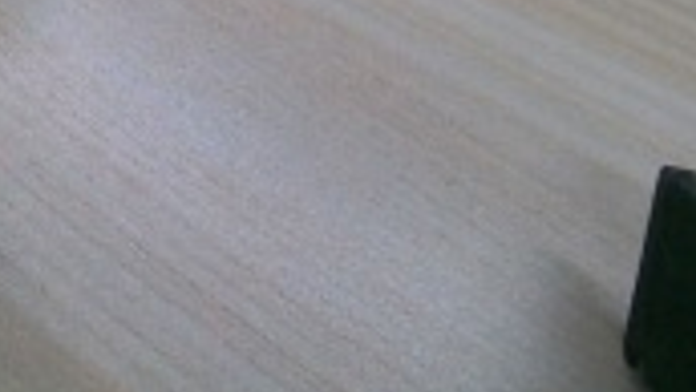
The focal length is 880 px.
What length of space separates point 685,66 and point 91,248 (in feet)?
0.275

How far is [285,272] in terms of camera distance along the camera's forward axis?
0.107m

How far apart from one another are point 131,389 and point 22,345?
0.014 metres

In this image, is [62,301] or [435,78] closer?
[62,301]

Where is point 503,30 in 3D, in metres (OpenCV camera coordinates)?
(0.021, -0.023, 0.127)

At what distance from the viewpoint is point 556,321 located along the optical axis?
0.364 feet

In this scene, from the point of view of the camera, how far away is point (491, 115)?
0.397 ft

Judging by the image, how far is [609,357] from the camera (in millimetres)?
110

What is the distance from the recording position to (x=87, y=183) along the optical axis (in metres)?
0.107

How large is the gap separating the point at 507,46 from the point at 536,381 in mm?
46

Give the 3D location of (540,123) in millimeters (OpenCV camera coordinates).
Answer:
(24, -10, 122)

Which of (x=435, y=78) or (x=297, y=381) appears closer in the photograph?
(x=297, y=381)

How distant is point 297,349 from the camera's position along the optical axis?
10.3 cm

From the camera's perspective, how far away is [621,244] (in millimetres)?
117

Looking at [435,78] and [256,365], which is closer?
[256,365]

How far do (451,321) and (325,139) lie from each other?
0.089ft

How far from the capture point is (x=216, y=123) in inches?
4.47

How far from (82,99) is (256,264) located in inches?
1.25

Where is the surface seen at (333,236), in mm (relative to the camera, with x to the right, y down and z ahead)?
(-2, 5, 110)

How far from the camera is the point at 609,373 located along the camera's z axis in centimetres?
10.9
